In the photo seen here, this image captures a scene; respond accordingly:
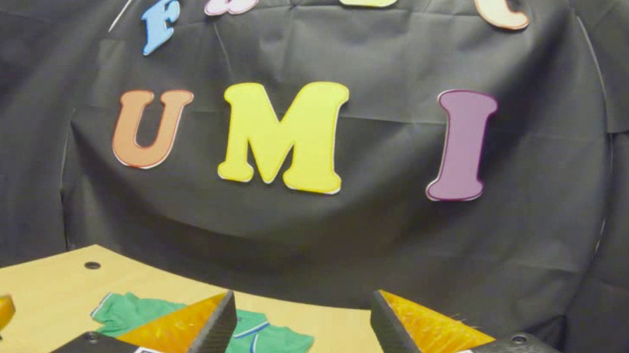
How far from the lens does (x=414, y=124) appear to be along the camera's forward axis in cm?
61.2

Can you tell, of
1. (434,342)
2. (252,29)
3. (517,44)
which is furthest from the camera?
(252,29)

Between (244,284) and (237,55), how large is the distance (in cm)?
78.5

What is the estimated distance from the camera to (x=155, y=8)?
0.814 meters

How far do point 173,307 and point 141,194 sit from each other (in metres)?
0.432

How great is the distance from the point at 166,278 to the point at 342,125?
2.322 ft

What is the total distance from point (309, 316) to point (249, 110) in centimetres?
63.9

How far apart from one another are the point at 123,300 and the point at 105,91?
86.8cm

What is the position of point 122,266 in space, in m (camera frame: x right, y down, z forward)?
(-0.608, 0.328, 0.665)

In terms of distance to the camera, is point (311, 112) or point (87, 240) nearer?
point (311, 112)

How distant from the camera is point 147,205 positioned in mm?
757

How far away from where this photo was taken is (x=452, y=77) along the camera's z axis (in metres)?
0.591

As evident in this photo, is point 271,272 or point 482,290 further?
point 271,272

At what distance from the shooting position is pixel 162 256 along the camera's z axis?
778mm

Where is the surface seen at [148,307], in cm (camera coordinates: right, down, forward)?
(-39.8, 36.1, 50.0)

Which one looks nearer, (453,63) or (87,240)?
(453,63)

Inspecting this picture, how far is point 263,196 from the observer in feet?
2.321

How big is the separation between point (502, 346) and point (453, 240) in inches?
24.82

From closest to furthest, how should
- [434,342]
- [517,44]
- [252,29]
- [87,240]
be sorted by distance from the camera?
[434,342] < [517,44] < [252,29] < [87,240]

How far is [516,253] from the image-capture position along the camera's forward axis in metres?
0.530

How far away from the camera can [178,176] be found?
0.749 meters

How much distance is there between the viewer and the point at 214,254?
749mm

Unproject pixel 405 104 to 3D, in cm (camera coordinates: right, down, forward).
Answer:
(22.3, -20.0, 62.3)
